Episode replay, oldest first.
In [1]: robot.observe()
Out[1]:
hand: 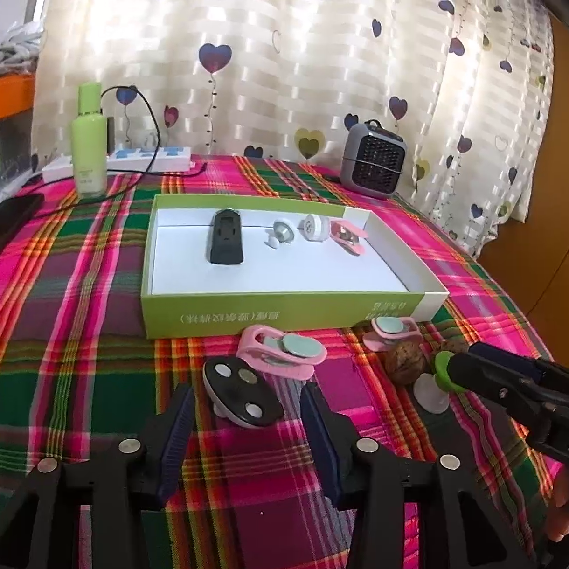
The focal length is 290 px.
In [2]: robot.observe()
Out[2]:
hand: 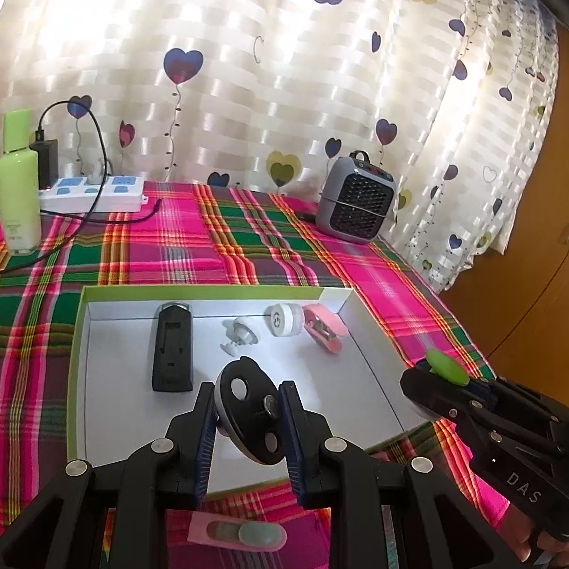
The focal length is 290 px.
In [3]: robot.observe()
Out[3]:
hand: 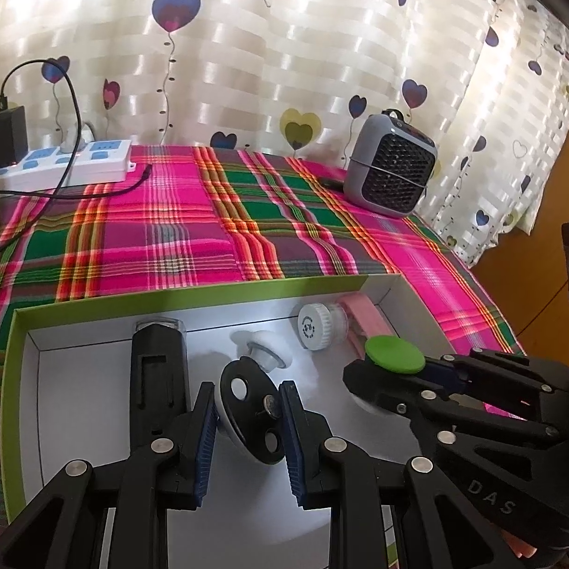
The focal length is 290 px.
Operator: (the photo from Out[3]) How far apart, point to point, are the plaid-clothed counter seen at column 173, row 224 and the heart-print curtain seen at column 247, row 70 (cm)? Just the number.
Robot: 29.8
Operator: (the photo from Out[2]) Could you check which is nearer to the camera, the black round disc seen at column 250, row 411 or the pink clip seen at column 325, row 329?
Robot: black round disc
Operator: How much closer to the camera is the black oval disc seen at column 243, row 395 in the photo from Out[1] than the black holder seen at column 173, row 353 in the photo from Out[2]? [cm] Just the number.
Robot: 4.9
